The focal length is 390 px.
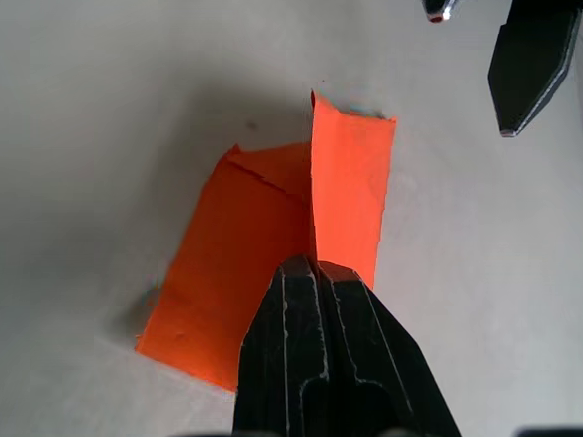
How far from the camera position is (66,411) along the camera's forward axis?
8.8 centimetres

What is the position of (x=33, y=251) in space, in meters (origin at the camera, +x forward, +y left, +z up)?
(0.094, 0.063, -0.008)

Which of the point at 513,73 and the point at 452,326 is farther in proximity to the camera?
the point at 452,326

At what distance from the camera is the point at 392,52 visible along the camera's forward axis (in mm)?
229

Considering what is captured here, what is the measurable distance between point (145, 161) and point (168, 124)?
1.7 cm

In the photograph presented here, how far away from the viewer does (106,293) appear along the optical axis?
0.10 meters

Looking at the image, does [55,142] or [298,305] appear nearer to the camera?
[298,305]

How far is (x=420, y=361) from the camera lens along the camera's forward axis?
64 millimetres

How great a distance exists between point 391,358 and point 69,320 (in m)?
0.08

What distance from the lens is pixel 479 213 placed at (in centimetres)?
22.7

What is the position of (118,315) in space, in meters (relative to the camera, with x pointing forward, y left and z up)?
(0.100, 0.045, -0.025)

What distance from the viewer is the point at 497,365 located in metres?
0.19

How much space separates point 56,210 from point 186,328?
46 mm

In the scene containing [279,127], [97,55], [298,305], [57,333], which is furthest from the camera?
[279,127]

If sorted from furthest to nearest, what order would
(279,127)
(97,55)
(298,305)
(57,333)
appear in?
(279,127)
(97,55)
(57,333)
(298,305)

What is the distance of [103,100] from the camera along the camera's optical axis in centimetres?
11.8

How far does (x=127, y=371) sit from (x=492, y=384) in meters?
0.16

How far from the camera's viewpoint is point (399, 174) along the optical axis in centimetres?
19.3

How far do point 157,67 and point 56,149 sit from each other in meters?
0.05

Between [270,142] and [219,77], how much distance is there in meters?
0.03

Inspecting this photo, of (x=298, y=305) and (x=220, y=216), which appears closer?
(x=298, y=305)

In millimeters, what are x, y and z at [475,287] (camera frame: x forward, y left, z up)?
(198, -94, -35)

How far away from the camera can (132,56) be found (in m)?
0.13
